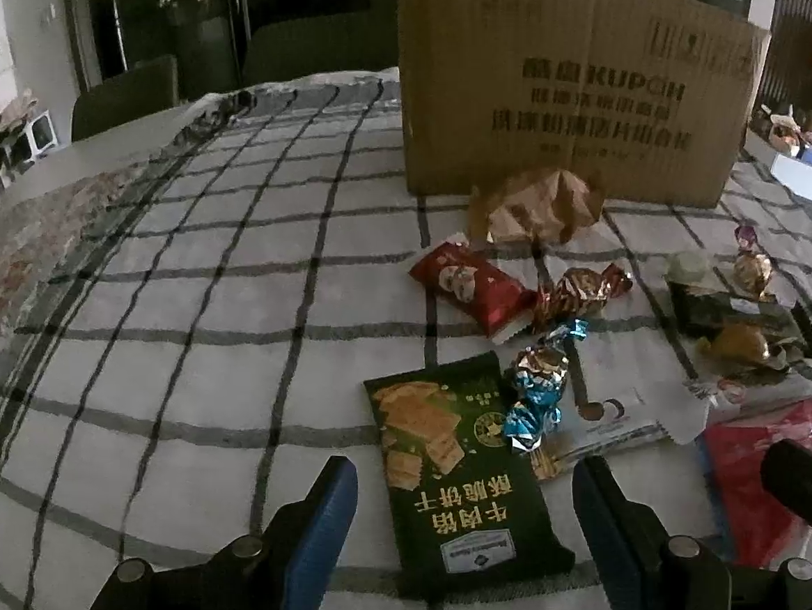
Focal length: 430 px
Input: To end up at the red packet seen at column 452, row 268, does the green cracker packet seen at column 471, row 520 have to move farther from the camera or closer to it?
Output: farther
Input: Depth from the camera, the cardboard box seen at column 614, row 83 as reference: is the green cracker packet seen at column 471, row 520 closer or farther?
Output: closer
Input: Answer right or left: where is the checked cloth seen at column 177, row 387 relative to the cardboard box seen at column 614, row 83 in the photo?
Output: left
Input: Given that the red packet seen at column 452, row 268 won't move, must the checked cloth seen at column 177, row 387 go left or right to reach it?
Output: right
